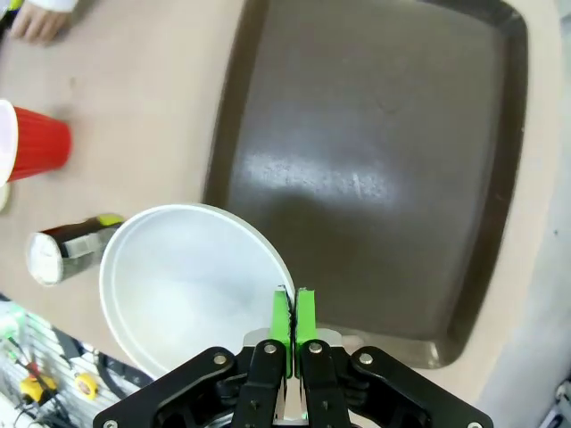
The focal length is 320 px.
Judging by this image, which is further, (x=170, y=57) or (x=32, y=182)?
(x=32, y=182)

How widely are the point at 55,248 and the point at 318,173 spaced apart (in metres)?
0.250

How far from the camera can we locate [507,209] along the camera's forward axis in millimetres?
257

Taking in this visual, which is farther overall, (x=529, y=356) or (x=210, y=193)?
(x=529, y=356)

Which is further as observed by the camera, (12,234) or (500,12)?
(12,234)

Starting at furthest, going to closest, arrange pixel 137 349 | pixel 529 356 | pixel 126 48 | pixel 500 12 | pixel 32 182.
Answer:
pixel 529 356, pixel 32 182, pixel 126 48, pixel 500 12, pixel 137 349

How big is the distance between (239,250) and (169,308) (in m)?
0.063

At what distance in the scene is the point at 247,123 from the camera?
0.301 meters

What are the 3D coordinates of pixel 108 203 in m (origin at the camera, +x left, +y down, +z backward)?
(0.209, -0.019, -0.341)

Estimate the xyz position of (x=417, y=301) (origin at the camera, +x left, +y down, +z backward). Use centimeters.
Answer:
(-13.4, 8.3, -30.4)

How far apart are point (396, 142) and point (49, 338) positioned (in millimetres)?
801

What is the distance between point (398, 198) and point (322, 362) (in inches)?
8.89

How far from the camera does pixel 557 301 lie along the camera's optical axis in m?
1.098

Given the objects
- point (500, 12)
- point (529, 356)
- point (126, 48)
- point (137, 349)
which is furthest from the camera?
point (529, 356)

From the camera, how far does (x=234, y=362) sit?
9.8 centimetres

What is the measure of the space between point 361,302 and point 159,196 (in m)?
0.239

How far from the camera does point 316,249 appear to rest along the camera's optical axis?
0.310 m

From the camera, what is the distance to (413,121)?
0.280 m

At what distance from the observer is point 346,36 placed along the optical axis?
0.276 meters

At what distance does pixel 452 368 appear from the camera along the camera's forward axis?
31.2 cm

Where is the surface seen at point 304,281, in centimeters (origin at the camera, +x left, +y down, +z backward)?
(-1.8, 6.1, -31.7)

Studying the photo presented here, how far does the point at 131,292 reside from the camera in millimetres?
178

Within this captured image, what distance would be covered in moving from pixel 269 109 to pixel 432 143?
0.519 ft
